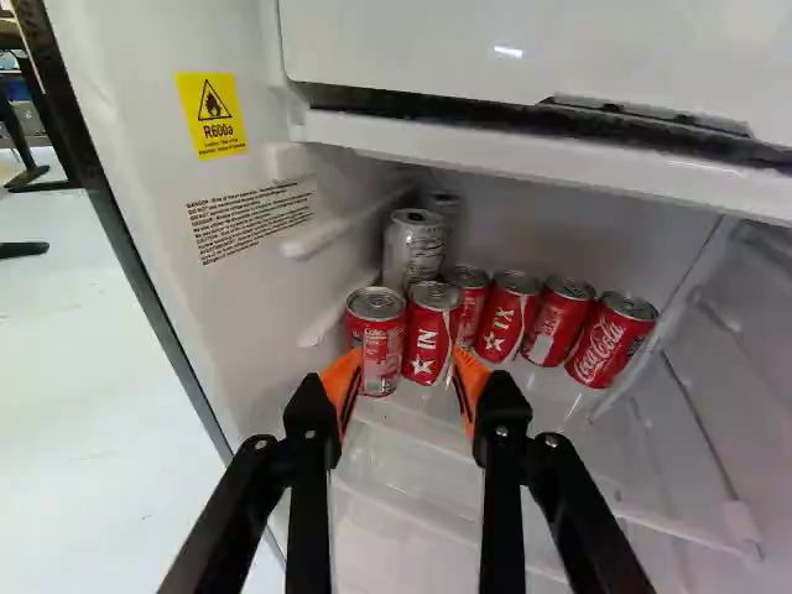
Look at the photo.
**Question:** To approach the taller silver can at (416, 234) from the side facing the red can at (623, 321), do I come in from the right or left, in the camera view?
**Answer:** right

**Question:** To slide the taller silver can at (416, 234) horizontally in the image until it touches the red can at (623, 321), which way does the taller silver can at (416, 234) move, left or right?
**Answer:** right

